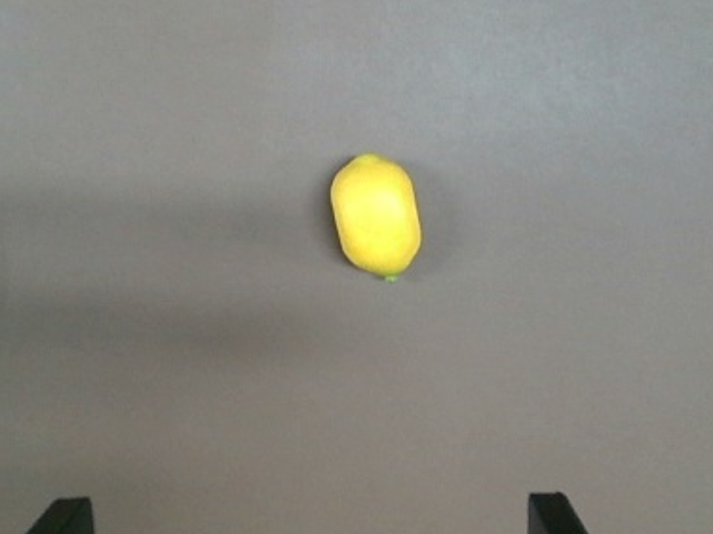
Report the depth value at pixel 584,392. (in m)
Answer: 0.566m
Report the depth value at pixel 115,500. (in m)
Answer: 0.591m
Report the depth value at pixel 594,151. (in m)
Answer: 0.532m
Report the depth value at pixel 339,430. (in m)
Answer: 0.576m
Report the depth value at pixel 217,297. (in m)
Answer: 0.558m
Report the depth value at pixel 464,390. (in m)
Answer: 0.568m
